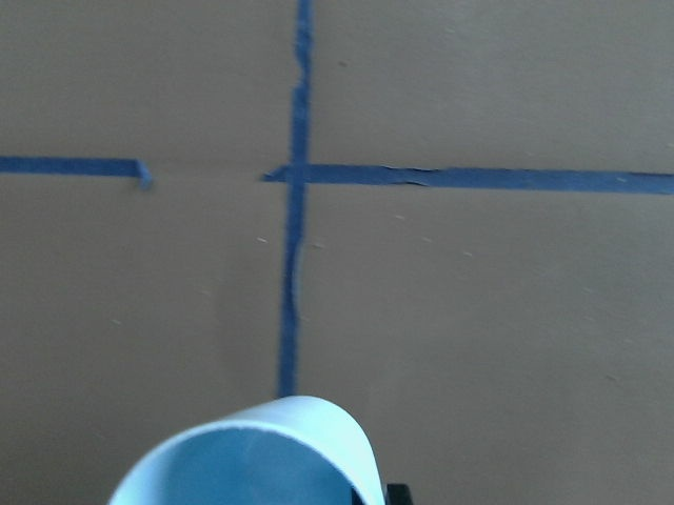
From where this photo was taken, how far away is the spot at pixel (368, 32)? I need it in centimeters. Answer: about 25.4 centimeters
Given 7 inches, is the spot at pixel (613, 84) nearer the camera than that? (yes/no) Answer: no
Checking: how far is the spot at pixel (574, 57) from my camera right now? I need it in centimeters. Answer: about 23.7 centimeters
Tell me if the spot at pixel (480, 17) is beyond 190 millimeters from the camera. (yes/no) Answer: yes
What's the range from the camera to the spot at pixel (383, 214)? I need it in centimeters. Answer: about 24.6 centimeters
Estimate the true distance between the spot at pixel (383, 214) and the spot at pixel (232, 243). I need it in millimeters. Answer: about 81 millimeters
